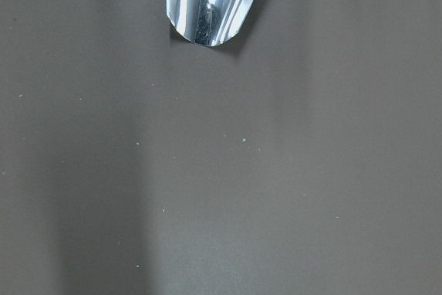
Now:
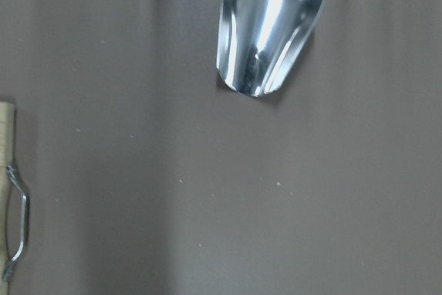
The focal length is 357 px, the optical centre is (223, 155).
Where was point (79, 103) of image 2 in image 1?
[19, 65]
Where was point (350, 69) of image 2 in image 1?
[315, 10]
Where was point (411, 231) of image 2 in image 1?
[387, 180]
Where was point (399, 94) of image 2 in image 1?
[368, 35]
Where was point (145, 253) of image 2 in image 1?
[106, 224]
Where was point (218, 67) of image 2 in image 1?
[169, 14]
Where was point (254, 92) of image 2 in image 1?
[211, 41]
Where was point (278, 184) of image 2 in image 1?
[243, 140]
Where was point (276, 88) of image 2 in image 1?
[234, 34]
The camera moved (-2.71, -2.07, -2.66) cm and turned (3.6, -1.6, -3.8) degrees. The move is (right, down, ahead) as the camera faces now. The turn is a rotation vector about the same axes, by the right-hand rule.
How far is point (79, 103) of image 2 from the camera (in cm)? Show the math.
Same point in image 1: (19, 65)
Lens distortion: small
With the camera's turn undone = (19, 65) rotated by (-3.6, 1.6, 3.8) degrees = (40, 77)
Shift in x = 40 − 79 = -39 px
Pixels from centre = 40 − 223 = -183 px
Depth = (focal length × move right − pixels from centre × move ahead) ÷ shift = (357 × (-2.71) − (-183) × (-2.66)) ÷ (-39) = (-967.47 − 486.78) ÷ (-39) = -1454.25 ÷ (-39) = 37.3 cm
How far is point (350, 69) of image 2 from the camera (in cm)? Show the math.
Same point in image 1: (315, 10)
Lens distortion: small
With the camera's turn undone = (315, 10) rotated by (-3.6, 1.6, 3.8) degrees = (332, 41)
Shift in y = 41 − 69 = -28 px
Pixels from centre = 41 − 155 = -114 px
Depth = (focal length × move down − pixels from centre × move ahead) ÷ shift = (357 × (-2.07) − (-114) × (-2.66)) ÷ (-28) = (-738.99 − 303.24) ÷ (-28) = -1042.23 ÷ (-28) = 37.2 cm
